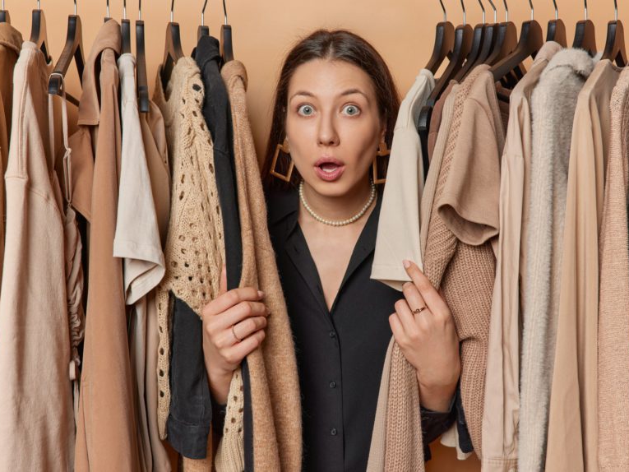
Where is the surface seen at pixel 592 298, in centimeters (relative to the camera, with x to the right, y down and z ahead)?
(42, 9, 111)

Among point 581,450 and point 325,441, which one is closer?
point 581,450

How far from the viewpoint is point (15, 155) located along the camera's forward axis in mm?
1177

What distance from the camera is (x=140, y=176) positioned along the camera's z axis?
124 cm

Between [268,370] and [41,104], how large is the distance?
2.01ft

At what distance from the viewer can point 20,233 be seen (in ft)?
3.82

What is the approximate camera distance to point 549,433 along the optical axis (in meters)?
1.11

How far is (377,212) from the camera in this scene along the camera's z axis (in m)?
1.54

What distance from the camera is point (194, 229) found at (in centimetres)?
128

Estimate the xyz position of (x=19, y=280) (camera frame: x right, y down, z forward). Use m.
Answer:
(-0.46, 0.07, 1.17)

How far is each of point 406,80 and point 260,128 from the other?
0.38 m

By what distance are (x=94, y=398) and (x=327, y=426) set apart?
1.56 feet

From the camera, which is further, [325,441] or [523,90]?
[325,441]

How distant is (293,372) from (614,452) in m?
0.54

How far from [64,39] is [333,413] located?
42.0 inches

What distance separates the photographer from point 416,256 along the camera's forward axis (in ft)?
4.11

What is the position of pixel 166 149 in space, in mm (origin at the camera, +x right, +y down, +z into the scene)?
(-268, -157, 1344)

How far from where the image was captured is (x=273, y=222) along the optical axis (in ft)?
5.14

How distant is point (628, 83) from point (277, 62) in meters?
0.91

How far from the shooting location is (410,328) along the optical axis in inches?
50.0
